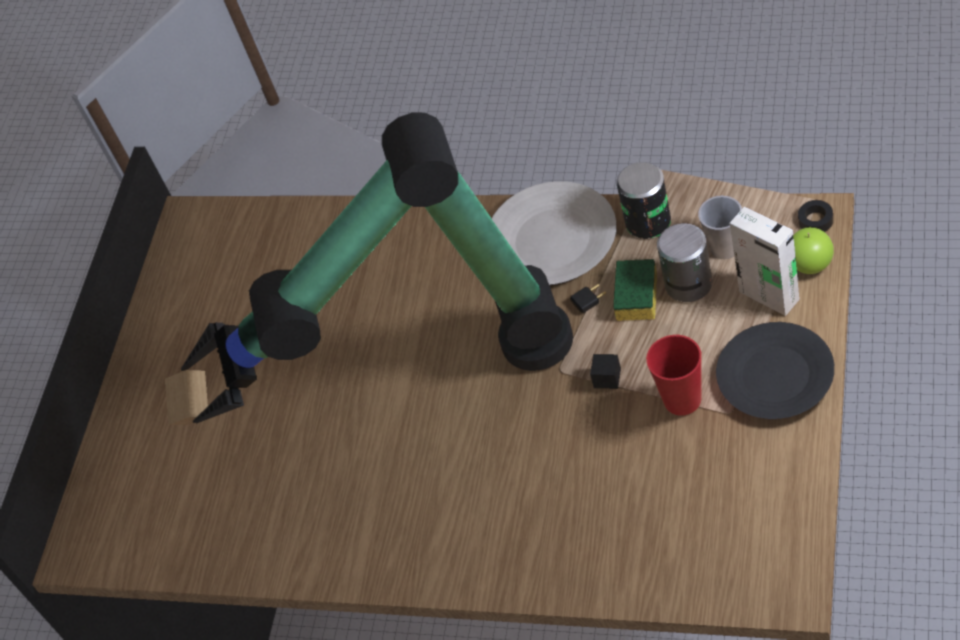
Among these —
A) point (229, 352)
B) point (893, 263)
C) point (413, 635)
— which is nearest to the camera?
point (229, 352)

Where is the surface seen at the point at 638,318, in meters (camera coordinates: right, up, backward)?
(0.244, 0.002, -2.635)

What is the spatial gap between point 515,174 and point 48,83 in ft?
4.62

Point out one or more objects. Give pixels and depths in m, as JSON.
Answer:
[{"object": "cup", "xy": [677, 372], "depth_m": 2.530}]

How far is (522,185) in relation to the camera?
4.09 metres

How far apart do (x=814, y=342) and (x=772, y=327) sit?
0.07 m

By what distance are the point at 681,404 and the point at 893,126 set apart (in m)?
1.71

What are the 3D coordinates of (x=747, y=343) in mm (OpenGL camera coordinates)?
(401, -35, -2560)

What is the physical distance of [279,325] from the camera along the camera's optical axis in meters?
2.32

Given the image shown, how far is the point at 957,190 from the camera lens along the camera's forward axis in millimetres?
3813

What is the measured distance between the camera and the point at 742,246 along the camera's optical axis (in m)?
2.52

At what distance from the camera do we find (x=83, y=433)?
8.969 ft

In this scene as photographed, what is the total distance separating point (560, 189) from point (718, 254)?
0.30 meters

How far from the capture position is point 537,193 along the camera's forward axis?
9.244 feet

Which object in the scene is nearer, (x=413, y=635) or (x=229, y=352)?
(x=229, y=352)

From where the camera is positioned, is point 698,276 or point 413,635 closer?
point 698,276

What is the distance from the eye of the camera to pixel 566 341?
8.556ft

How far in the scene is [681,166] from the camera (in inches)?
158.33
